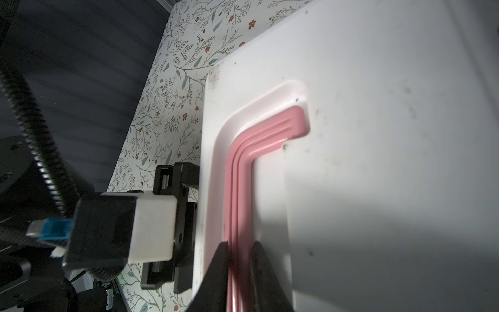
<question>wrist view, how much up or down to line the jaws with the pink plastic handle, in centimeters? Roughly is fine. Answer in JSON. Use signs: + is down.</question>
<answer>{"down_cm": -5}</answer>
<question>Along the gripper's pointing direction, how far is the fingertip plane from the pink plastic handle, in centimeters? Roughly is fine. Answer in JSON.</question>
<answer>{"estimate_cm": 3}</answer>
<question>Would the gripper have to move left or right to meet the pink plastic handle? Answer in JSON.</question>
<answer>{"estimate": "right"}</answer>
